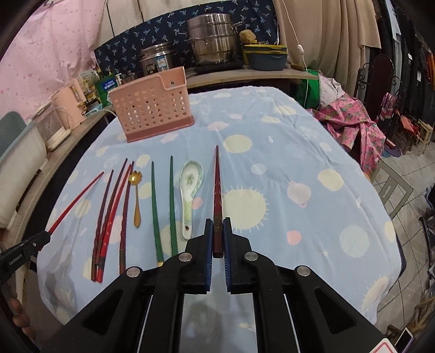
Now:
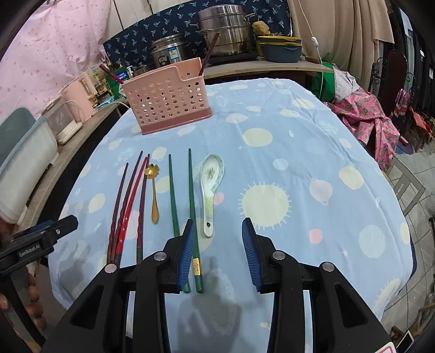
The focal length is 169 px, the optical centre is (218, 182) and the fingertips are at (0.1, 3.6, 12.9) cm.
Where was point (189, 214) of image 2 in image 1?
[169, 218]
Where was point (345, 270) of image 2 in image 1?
[326, 271]
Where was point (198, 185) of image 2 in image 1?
[178, 190]
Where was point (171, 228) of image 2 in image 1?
[152, 231]
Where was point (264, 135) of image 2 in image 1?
[243, 141]
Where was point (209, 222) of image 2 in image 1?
[188, 226]
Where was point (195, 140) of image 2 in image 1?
[177, 147]
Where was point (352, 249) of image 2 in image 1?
[333, 249]
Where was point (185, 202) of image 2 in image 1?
[166, 207]
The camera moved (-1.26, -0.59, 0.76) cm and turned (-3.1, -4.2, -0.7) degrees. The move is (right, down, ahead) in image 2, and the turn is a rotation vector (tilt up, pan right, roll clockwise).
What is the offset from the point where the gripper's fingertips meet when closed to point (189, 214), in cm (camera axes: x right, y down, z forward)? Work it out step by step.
Same point in image 1: (169, 218)
Lens distortion: small
Corrected for the turn = (169, 218) rotated by (3.1, 4.2, 0.7) degrees = (182, 207)
Disparity in x = 182 − 189 = -7 px, too small to triangulate
Depth by eye ≈ 21.9 cm
Right of the camera ≈ -3.9 cm
Down from the camera ≈ 4.2 cm
From the fingertips = (right, down, depth) − fingertips = (-3.9, 4.2, 21.9) − (0.1, 3.6, 12.9) = (-4.0, 0.6, 9.0) cm
Would closing now pinch that exact spot? no
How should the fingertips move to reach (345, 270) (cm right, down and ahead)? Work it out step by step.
Same point in image 1: (326, 271)
Lens distortion: too large to triangulate
Depth by eye ≈ 12.9 cm
Right of the camera ≈ 14.3 cm
Down from the camera ≈ 9.9 cm
From the fingertips = (right, down, depth) − fingertips = (14.3, 9.9, 12.9) − (0.1, 3.6, 12.9) = (14.2, 6.3, 0.0) cm
Would closing now pinch that exact spot? no
